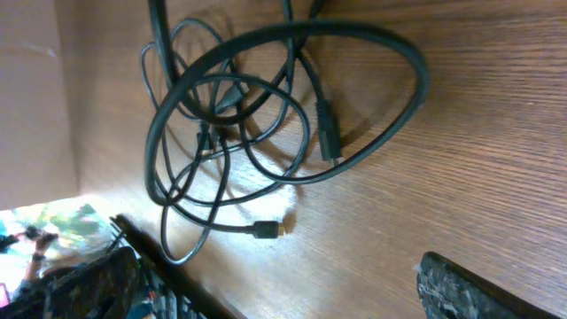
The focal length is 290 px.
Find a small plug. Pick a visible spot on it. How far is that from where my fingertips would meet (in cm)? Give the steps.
Where the fingertips would meet: at (280, 264), depth ≈ 9.5 cm
Small plug: at (268, 229), depth ≈ 25.7 cm
Ahead = object depth - fingertip depth = 25.7 - 9.5 = 16.2 cm
Right of the fingertips ≈ -1.1 cm
Down from the fingertips ≈ 2.9 cm
Straight-line distance = √(ahead² + right² + down²) = √(16.2² + (-1.1)² + 2.9²) = 16.5 cm
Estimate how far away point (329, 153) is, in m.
0.204
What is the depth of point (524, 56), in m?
0.133
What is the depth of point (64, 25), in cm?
68.2
